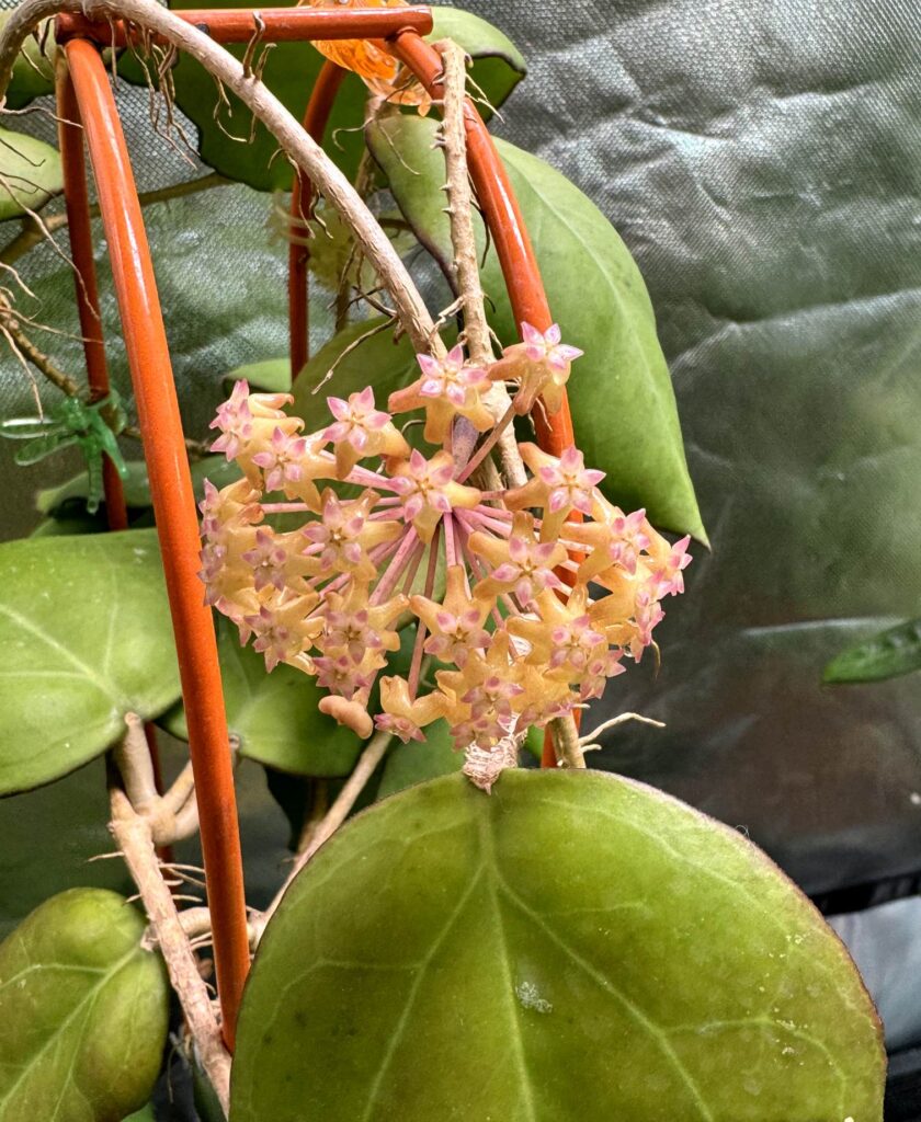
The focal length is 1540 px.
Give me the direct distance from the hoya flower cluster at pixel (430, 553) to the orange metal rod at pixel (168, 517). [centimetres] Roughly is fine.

About 4 cm

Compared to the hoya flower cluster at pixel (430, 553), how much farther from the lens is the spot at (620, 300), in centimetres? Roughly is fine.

About 12 cm

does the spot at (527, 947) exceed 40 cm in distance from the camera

No

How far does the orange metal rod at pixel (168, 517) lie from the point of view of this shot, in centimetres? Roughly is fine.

About 23 cm

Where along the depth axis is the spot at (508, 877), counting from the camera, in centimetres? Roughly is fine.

About 23 cm

